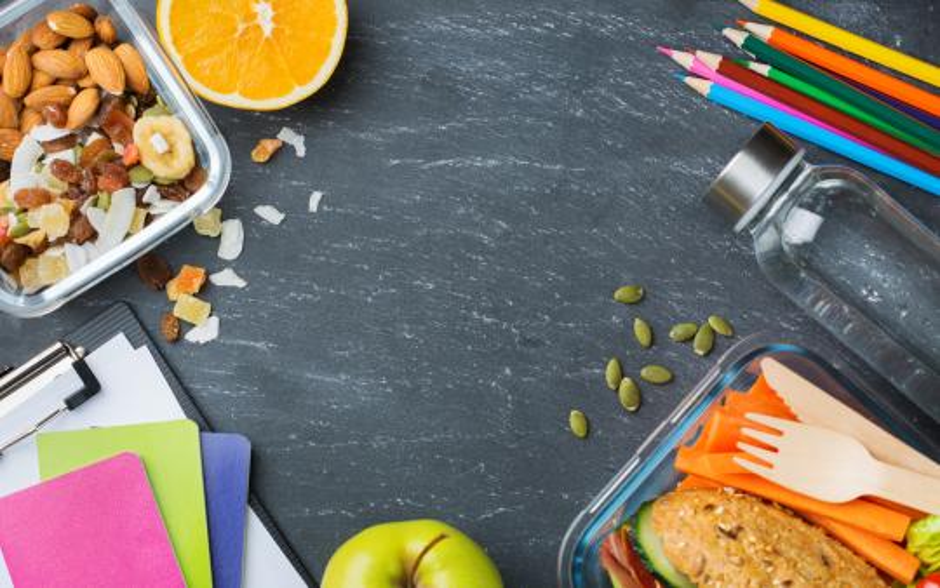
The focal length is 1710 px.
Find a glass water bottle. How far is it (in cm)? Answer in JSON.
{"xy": [841, 258], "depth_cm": 68.1}
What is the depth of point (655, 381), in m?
0.67
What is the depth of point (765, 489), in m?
0.62
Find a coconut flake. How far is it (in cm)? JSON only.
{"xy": [117, 218], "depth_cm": 67.4}
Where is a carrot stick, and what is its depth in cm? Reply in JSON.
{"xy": [806, 503], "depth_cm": 61.9}
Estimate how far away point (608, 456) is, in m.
0.67
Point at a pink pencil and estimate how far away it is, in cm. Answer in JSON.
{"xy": [747, 91], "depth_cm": 67.3}
